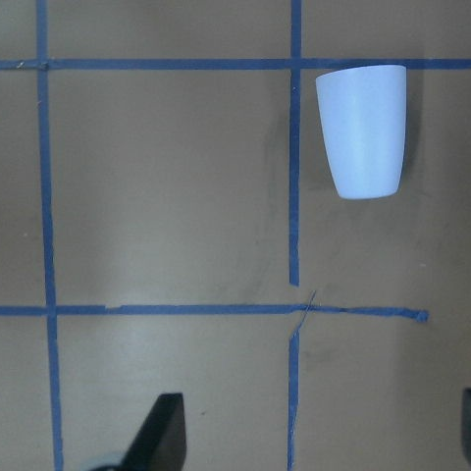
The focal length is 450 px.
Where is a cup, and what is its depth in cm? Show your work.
Location: (361, 100)
Opposite edges: (361, 67), (361, 198)
Span in the image = 198 - 67 = 131 px
Actual span ≈ 10.9 cm
Depth = focal length × actual span / span in the image = 450 × 10.9 / 131 = 37.4 cm
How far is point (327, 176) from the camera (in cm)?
44.8
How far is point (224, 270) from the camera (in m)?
0.456
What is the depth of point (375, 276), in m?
0.458
